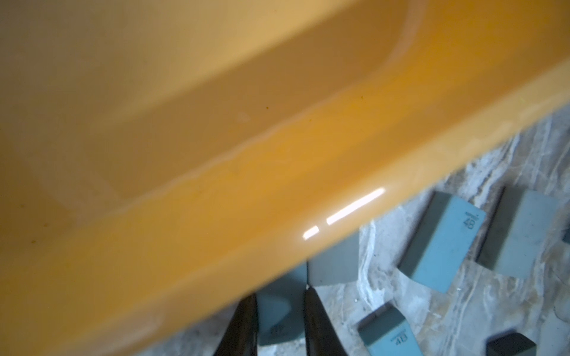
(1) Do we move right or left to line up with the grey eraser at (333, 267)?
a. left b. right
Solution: b. right
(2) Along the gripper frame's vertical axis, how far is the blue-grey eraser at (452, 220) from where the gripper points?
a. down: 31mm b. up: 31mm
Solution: b. up: 31mm
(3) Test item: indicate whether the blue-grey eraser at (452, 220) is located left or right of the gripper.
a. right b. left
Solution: a. right
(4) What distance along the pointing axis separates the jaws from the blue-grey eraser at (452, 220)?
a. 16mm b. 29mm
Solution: a. 16mm
